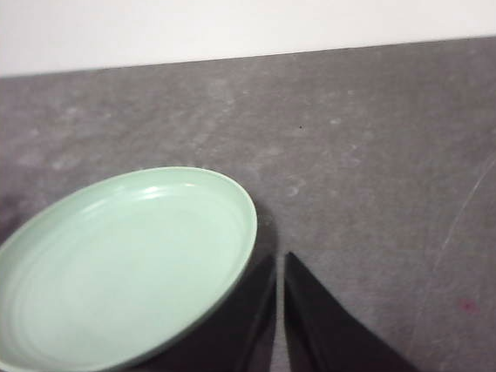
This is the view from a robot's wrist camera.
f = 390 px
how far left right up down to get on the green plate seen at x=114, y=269 5.0 inches left, then 4.2 inches down
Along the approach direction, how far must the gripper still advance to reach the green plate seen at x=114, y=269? 6.0 inches
